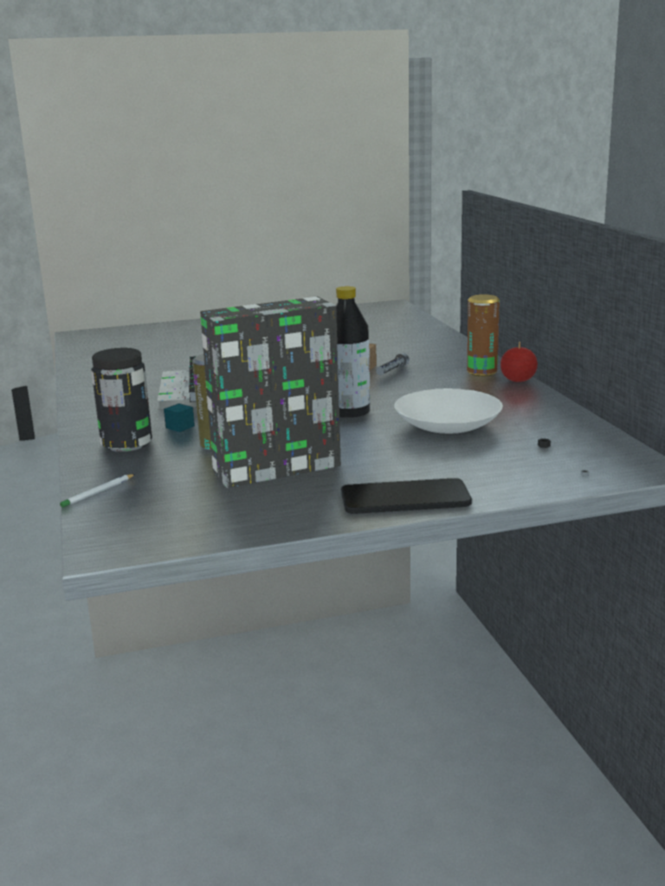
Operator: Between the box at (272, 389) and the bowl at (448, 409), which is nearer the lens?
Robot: The box.
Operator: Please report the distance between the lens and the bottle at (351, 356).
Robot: 1.46 m.
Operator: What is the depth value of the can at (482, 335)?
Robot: 1.64 m.
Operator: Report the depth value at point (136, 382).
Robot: 1.36 m.
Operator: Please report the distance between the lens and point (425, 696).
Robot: 2.17 m.
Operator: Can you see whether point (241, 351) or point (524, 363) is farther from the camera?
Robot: Point (524, 363).
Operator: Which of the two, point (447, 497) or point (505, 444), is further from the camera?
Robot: Point (505, 444).
